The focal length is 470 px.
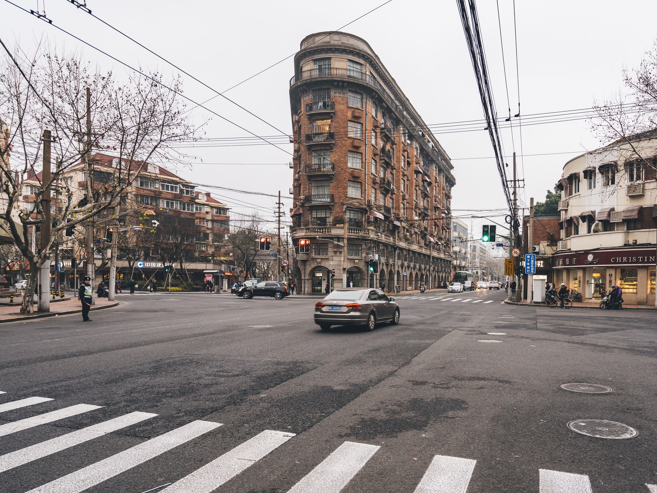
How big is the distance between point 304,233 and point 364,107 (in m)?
15.7

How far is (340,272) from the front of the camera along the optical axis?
51168 millimetres

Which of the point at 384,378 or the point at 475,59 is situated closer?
the point at 384,378

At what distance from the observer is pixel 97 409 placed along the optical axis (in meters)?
5.87

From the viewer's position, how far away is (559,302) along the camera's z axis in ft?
106

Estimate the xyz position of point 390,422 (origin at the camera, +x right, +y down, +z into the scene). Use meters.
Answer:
(0.71, 2.00, 5.38)

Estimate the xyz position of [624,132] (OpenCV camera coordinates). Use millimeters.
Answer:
(17613, -6763, 27660)

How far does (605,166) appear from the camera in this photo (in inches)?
1374

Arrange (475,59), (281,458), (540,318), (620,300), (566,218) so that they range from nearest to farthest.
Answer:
1. (281,458)
2. (475,59)
3. (540,318)
4. (620,300)
5. (566,218)

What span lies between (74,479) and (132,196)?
203ft

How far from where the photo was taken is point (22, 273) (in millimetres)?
73886

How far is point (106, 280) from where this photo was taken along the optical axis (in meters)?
62.5

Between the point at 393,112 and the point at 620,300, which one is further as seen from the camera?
the point at 393,112

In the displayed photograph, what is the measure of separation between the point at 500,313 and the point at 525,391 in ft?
61.1

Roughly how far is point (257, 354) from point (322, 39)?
48.4 m

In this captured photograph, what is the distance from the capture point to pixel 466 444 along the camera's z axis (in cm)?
466

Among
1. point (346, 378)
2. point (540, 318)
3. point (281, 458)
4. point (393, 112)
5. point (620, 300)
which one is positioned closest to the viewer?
point (281, 458)

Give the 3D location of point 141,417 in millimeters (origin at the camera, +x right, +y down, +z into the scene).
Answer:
(-2160, 1970, 5561)

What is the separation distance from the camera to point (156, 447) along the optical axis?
4.59 m

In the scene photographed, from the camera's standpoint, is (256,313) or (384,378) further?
(256,313)

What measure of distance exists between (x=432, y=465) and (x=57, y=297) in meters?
36.6

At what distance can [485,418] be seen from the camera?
18.0 feet

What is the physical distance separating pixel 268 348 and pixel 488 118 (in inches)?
383
